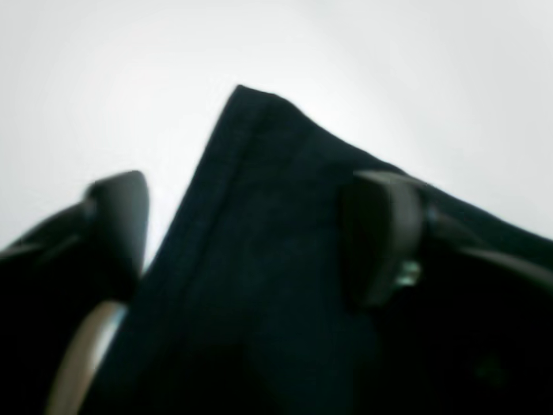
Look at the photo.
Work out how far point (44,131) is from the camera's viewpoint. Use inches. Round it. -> 5
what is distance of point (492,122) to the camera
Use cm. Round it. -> 15
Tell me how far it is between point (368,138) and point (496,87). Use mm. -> 63
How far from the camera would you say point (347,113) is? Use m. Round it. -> 0.15
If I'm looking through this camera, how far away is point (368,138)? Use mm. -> 151
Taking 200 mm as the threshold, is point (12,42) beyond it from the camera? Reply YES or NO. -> NO
